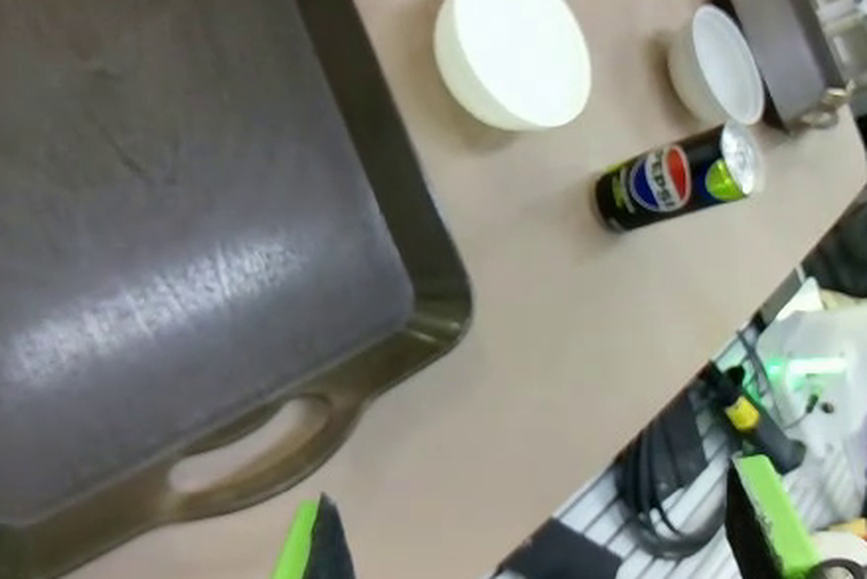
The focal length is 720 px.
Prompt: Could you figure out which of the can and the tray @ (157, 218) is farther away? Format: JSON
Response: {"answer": "can"}

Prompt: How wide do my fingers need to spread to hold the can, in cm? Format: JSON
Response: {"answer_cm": 4.5}

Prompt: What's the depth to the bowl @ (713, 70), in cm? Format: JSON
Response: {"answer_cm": 61.3}

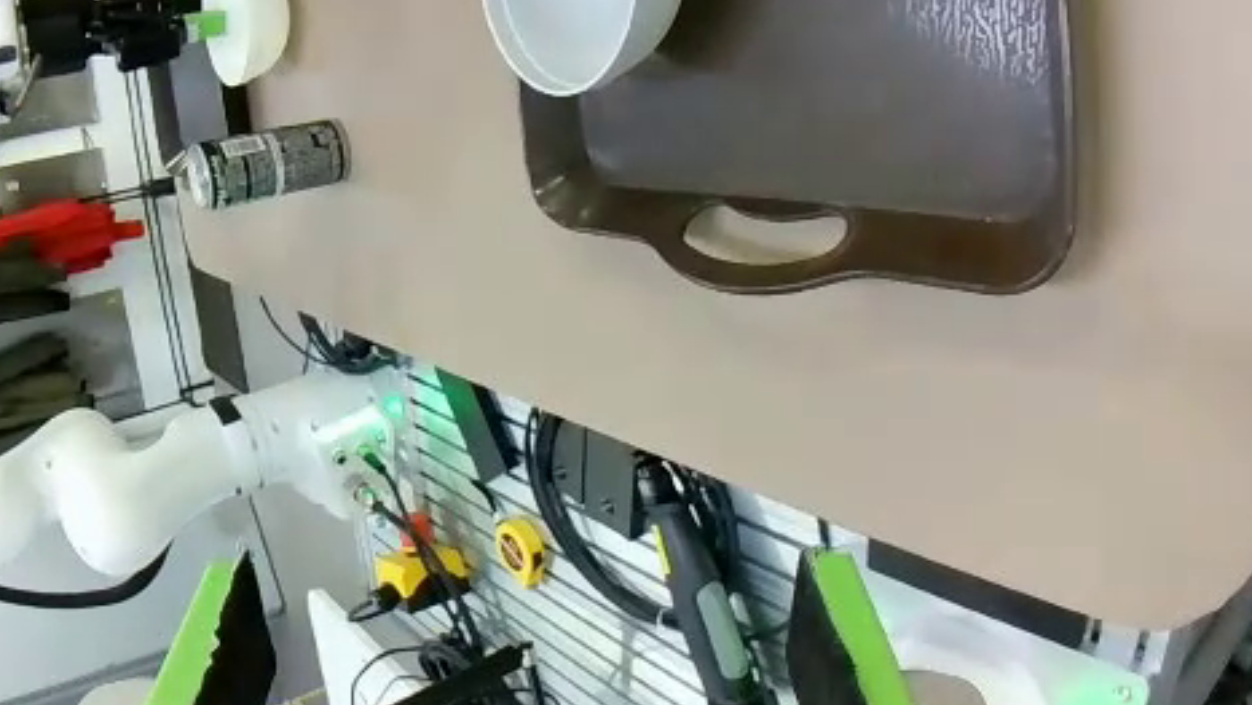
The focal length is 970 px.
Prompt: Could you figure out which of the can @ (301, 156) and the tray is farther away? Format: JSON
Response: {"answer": "can"}

